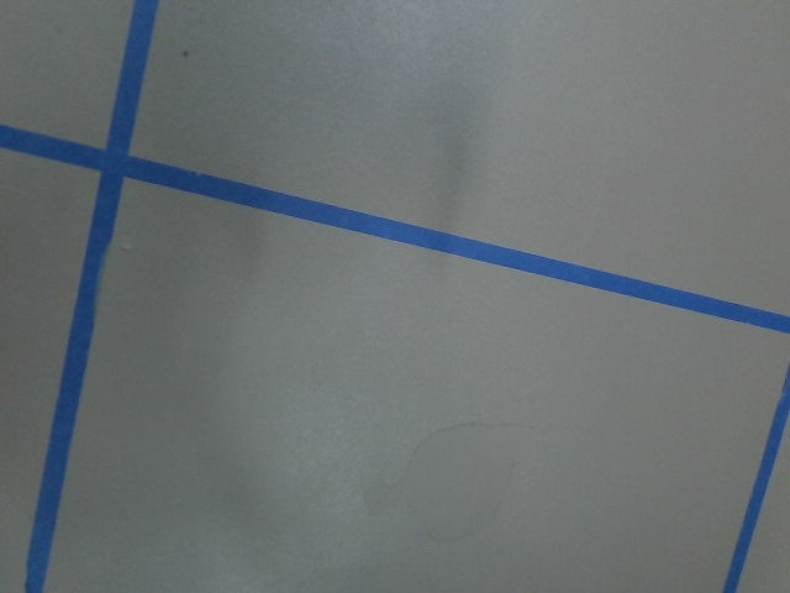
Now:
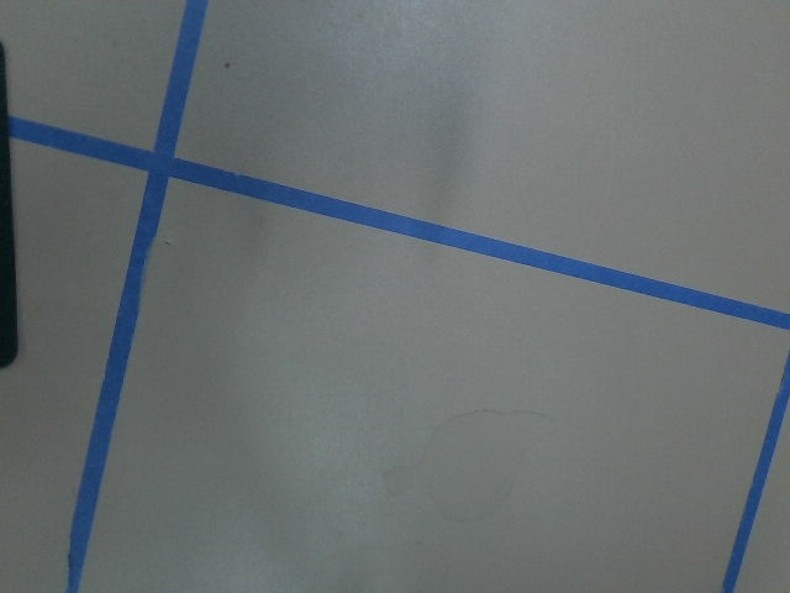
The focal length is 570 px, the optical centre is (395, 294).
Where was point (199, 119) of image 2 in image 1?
[156, 113]
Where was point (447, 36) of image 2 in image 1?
[428, 21]
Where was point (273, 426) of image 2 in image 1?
[243, 444]
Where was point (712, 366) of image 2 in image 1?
[711, 372]
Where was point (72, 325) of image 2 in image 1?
[21, 339]
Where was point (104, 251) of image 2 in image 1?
[54, 259]
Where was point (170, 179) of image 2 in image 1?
[125, 179]
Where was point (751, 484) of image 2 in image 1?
[750, 495]
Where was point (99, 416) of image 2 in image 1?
[54, 437]
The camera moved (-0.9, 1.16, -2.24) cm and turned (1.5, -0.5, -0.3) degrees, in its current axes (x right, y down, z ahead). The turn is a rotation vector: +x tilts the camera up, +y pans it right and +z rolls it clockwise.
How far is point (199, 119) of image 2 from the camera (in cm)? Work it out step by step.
In image 1: (156, 113)
Lens distortion: small
Without the rotation = (156, 113) rotated by (-1.5, 0.5, 0.3) degrees = (165, 129)
Disparity in x = 165 - 199 = -34 px
Pixels from centre = 165 - 395 = -230 px
Depth = (focal length * move right - pixels from centre * move ahead) / disparity = (570 * (-0.9) - (-230) * (-2.24)) / (-34) = (-513 - 515.2) / (-34) = -1028.2 / (-34) = 30.2 cm
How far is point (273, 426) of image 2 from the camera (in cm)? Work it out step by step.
In image 1: (243, 444)
Lens distortion: small
Without the rotation = (243, 444) rotated by (-1.5, 0.5, 0.3) degrees = (246, 459)
Disparity in y = 459 - 426 = 33 px
Pixels from centre = 459 - 294 = 165 px
Depth = (focal length * move down - pixels from centre * move ahead) / disparity = (570 * 1.16 - 165 * (-2.24)) / 33 = (661.2 - (-369.6)) / 33 = 1030.8 / 33 = 31.2 cm
